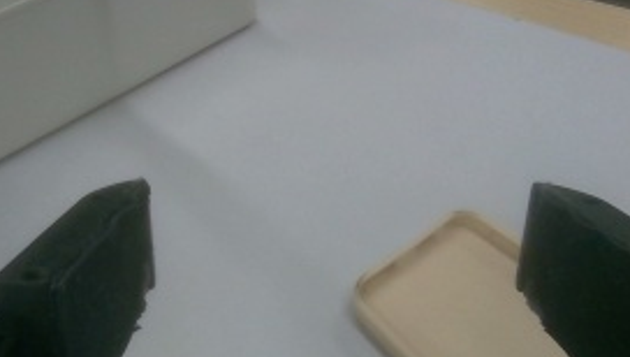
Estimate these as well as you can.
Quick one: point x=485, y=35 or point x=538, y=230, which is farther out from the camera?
point x=485, y=35

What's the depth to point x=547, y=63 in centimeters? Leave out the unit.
35

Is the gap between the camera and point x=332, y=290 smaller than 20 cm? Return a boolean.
false

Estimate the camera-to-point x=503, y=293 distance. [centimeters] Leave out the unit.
23

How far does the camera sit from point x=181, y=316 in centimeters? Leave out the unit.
24

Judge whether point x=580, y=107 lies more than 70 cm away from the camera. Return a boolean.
false

